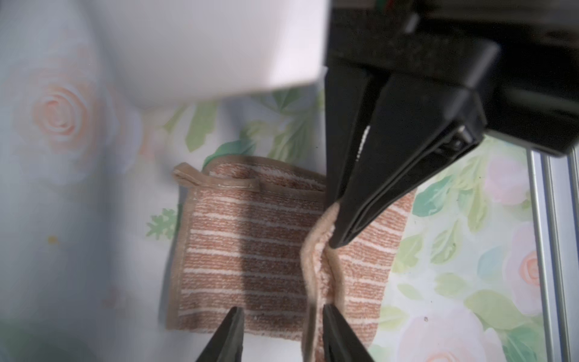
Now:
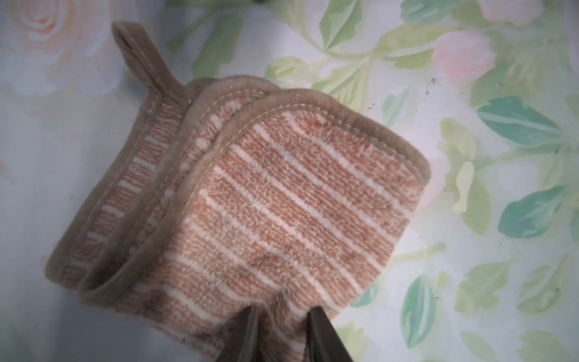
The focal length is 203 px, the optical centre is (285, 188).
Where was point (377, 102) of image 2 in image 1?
[321, 141]
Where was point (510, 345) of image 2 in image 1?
[429, 286]
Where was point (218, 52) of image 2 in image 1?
[202, 126]
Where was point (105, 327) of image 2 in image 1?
[158, 336]
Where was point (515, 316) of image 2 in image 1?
[430, 267]
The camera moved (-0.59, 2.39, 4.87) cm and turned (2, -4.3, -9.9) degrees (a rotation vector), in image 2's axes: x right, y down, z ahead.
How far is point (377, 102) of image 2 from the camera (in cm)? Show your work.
Same point in image 1: (321, 141)
Lens distortion: small
Corrected for the turn = (321, 141) rotated by (-2, 4.3, 9.9) degrees = (344, 156)
Disparity in y = 156 - 102 = 54 px
Pixels from centre = 156 - 188 = -32 px
Depth = (focal length * move down - pixels from centre * move ahead) / disparity = (203 * 2.39 - (-32) * 4.87) / 54 = (485.17 - (-155.84)) / 54 = 641.01 / 54 = 11.9 cm
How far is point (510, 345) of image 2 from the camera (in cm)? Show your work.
Same point in image 1: (429, 286)
Lens distortion: small, but non-square pixels can throw off triangulation
Depth: about 11.4 cm
